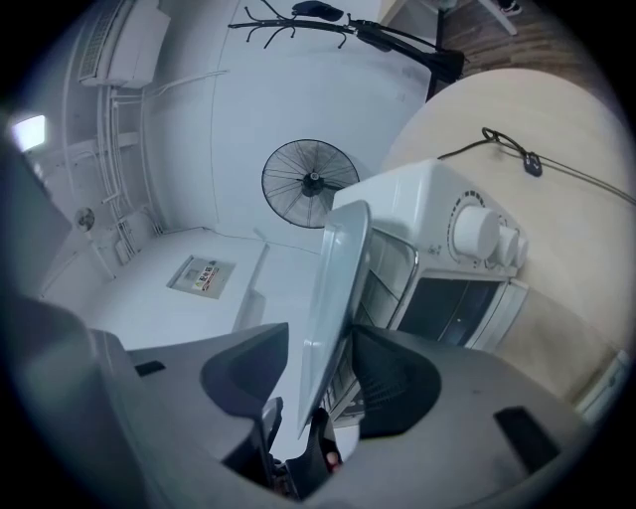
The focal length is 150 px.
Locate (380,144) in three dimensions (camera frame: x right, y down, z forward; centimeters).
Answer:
(58.6, -99.9, 119.4)

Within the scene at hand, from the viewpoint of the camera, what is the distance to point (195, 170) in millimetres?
1265

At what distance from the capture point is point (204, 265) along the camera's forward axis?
1321 millimetres

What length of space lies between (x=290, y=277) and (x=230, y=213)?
1.056m

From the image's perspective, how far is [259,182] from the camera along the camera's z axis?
4.640 ft

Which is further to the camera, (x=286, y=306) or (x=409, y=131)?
(x=286, y=306)

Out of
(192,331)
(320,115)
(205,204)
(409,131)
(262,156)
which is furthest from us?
(205,204)

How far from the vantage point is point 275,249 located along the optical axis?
174.2cm

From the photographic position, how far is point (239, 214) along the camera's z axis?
5.267ft

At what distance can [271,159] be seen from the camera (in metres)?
1.009

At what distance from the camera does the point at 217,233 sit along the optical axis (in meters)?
1.721

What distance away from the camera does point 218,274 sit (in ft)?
4.172

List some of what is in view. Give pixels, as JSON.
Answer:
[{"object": "thin black cable", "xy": [527, 158]}]

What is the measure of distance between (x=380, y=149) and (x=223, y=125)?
60.98 inches

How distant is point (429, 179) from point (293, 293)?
1.390 metres

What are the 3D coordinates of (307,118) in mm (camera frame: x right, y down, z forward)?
(-99, -1174, 1087)

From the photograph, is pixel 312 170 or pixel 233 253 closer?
pixel 312 170

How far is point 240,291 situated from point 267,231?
810mm
